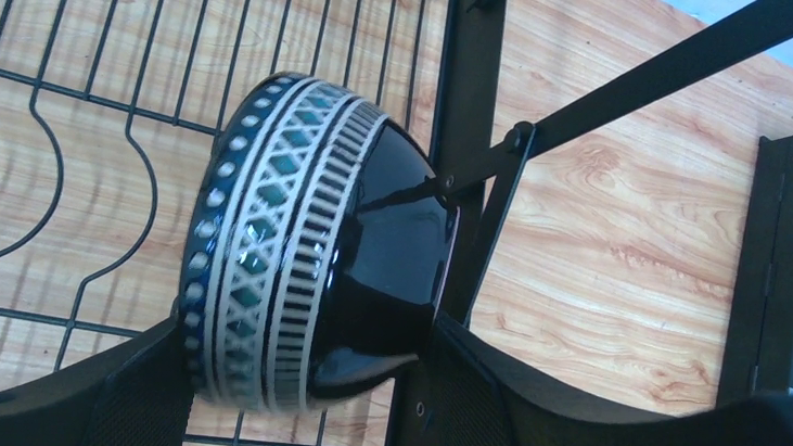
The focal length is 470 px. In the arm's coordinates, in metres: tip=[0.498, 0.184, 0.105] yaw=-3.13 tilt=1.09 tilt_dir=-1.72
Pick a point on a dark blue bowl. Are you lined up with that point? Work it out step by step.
Dark blue bowl: at (320, 230)
Going straight down, the gripper lands at: (312, 318)
Gap right in the image ≈ -0.012 m
Gap up in the image ≈ 0.015 m
Image right, in the arm's axes = (cos(yaw), sin(yaw)) = (cos(-3.13), sin(-3.13)) = (-1.000, -0.012)
Image up, in the arm's axes = (-sin(yaw), cos(yaw)) = (0.012, -1.000)
Move = gap right * image right + gap up * image up = -0.012 * (-1.000, -0.012) + 0.015 * (0.012, -1.000) = (0.012, -0.015) m
Goal = tip + move = (0.498, 0.184) + (0.012, -0.015) = (0.510, 0.169) m
Length of the move = sqrt(0.012^2 + (-0.015)^2) = 0.019 m
Lined up (within 0.02 m)? 0.019 < 0.02, so yes
